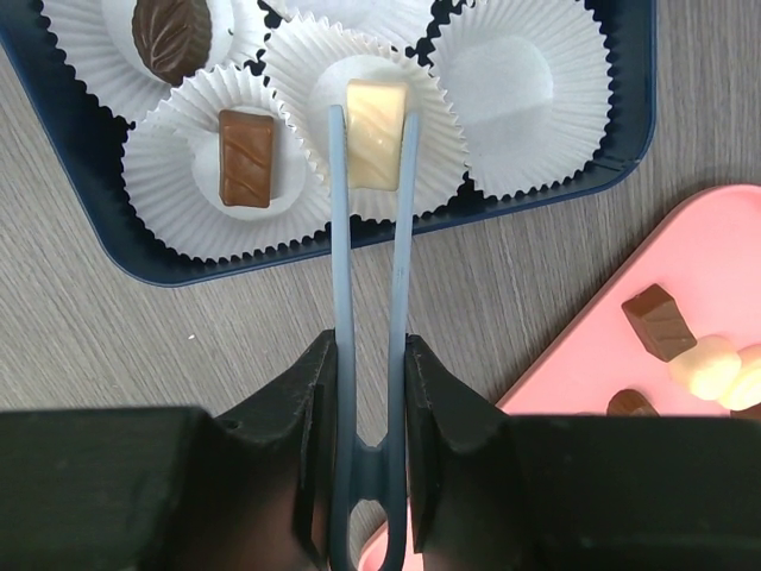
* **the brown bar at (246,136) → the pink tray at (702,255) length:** 22 centimeters
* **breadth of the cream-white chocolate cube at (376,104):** 2 centimeters
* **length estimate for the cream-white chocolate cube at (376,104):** 3 centimeters
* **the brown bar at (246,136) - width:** 2 centimeters
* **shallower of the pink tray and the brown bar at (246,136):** The brown bar
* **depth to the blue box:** 15 centimeters
